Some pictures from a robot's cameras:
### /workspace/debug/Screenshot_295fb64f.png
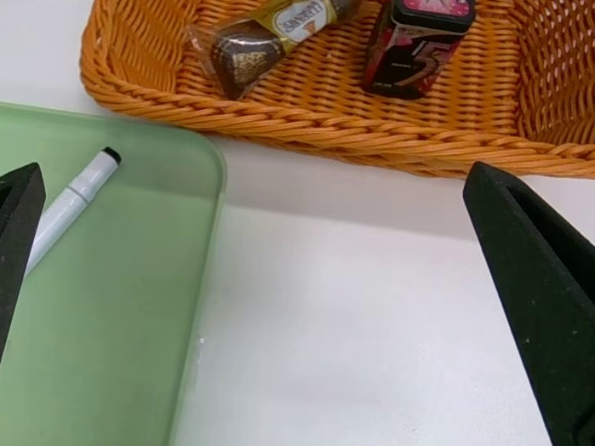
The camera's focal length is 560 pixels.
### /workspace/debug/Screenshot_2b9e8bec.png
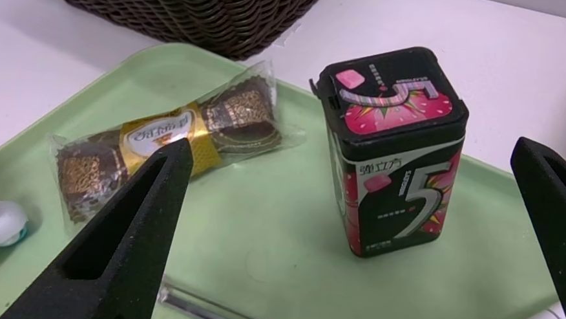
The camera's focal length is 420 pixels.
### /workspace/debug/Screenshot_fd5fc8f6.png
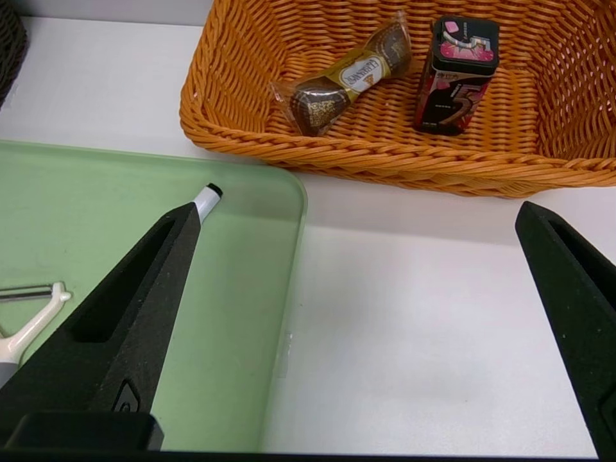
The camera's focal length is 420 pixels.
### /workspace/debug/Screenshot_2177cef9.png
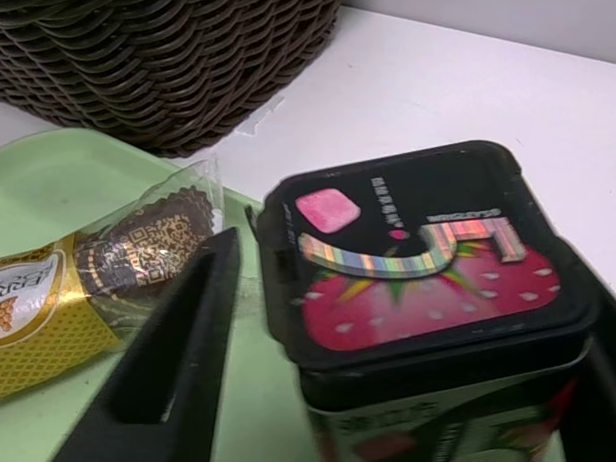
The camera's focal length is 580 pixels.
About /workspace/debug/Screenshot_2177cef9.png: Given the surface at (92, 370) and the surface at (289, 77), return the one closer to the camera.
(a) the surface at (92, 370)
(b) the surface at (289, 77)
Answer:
a
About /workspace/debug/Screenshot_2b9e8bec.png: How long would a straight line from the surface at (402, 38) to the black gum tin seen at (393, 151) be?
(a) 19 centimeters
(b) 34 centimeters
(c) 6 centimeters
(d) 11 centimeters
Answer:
a
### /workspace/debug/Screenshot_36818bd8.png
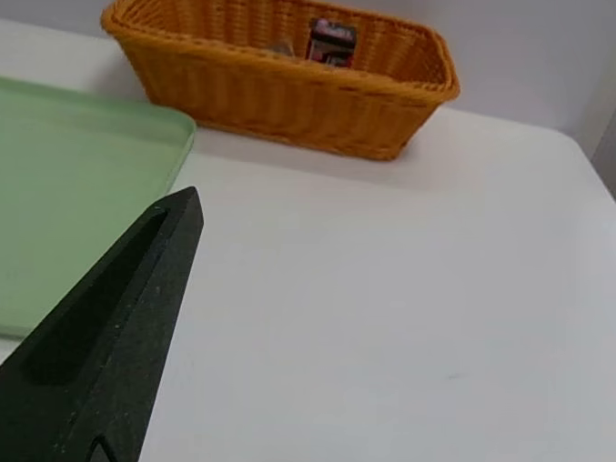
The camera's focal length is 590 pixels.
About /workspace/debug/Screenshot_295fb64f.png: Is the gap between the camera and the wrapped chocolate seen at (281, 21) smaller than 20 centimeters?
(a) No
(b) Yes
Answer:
a
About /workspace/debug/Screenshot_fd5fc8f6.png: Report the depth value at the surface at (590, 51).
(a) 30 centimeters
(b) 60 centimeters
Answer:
a
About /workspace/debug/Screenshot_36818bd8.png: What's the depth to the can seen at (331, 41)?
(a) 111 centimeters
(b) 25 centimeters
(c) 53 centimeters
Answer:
c
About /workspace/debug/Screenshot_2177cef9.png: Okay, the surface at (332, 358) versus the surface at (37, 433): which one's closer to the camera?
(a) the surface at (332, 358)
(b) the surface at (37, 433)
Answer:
a
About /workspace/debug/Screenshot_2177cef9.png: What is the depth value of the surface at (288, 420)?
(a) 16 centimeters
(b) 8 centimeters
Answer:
a
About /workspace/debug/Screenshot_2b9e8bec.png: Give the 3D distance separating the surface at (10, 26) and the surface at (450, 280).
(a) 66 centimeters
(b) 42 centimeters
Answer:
b
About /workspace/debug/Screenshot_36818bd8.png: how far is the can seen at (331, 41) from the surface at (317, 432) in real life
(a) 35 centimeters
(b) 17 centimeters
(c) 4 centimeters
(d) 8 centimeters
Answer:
a
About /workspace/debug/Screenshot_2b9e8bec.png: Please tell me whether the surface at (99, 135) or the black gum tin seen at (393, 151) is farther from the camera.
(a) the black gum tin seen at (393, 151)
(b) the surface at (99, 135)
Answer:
b
